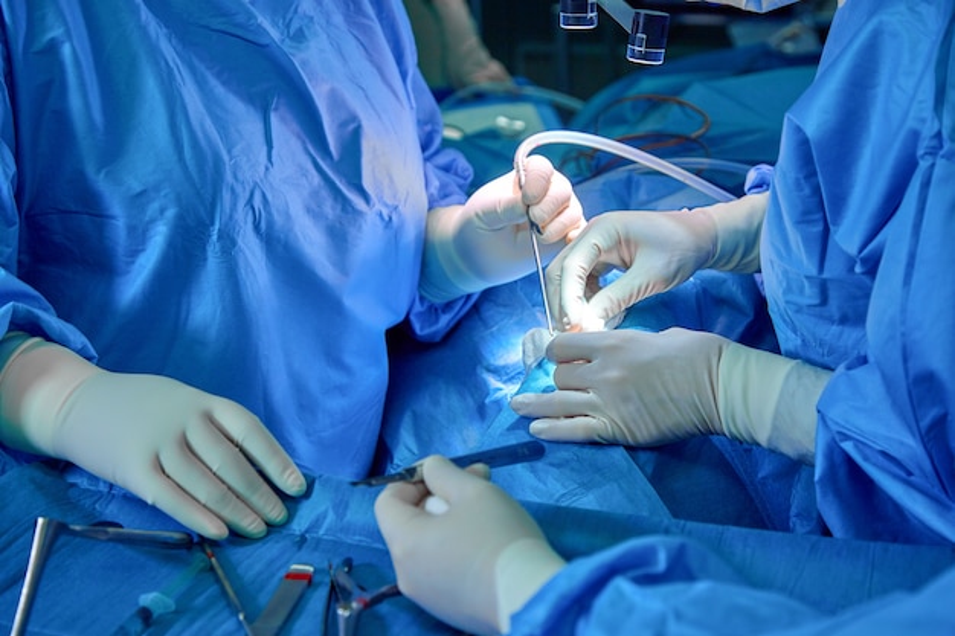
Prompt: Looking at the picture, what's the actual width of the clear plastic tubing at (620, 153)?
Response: 11 mm.

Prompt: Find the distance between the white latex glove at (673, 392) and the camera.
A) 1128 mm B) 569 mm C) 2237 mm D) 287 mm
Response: A) 1128 mm

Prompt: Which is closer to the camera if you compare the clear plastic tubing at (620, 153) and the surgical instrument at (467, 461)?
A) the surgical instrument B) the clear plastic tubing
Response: A) the surgical instrument

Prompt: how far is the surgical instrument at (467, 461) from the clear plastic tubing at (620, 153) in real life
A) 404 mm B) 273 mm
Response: A) 404 mm

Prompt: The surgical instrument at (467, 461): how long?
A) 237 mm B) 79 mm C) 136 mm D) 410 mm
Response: C) 136 mm

